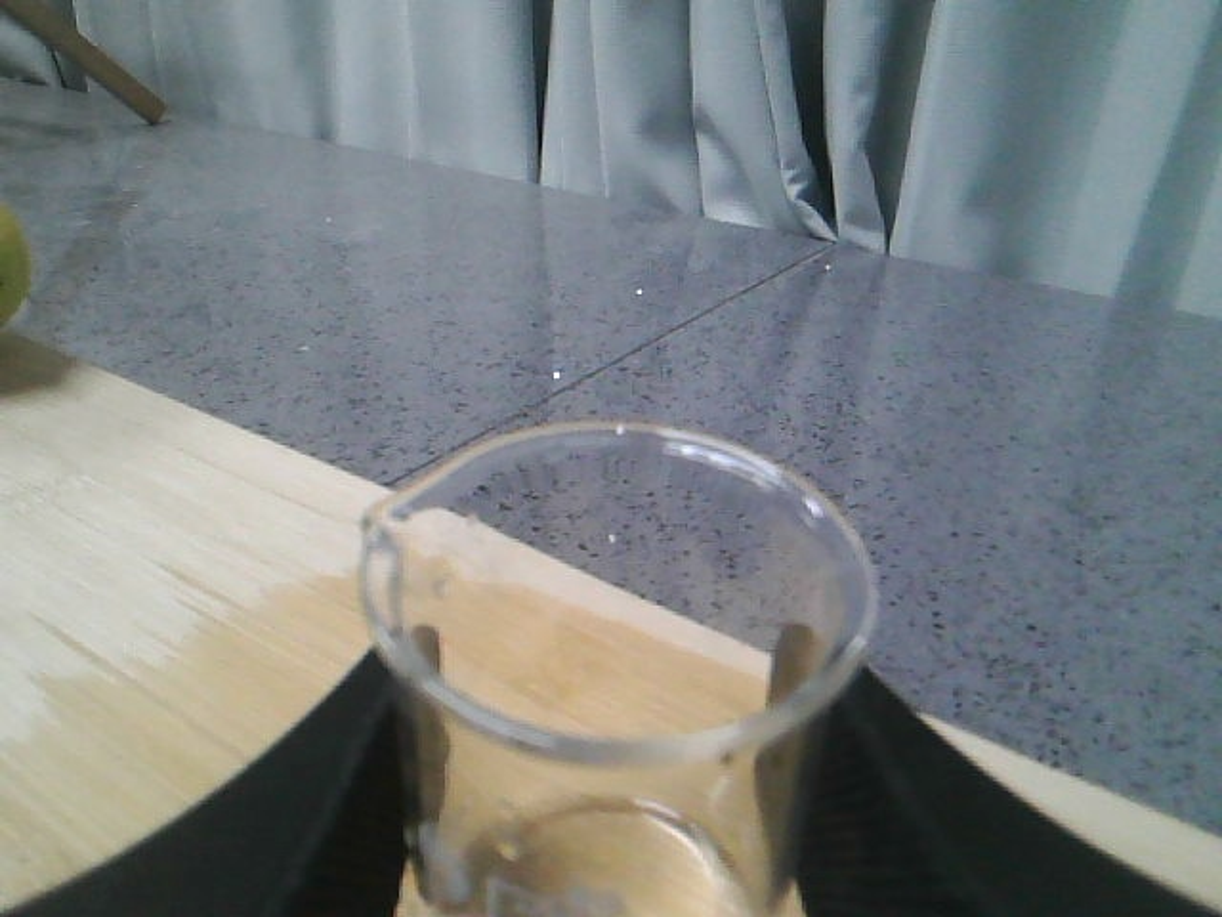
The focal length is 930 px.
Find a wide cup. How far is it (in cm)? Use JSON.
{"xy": [621, 612], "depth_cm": 15.7}
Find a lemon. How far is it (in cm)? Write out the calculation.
Pixel: (14, 253)
Endpoints: (16, 216), (16, 312)
Apparent span = 312 - 216 = 96 px
True span ≈ 2.6 cm
Distance from the camera = focal length × true span / apparent span = 930 × 2.6 / 96 = 25.2 cm
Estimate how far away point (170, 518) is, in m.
0.203
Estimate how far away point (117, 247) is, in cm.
43.9
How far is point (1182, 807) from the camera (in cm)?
16.6
